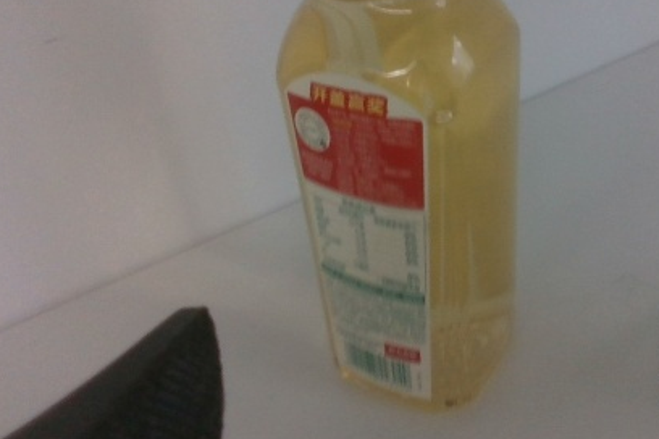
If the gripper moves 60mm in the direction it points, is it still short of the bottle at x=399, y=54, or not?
yes
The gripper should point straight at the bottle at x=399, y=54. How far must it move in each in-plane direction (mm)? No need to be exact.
left by 10mm / up by 33mm
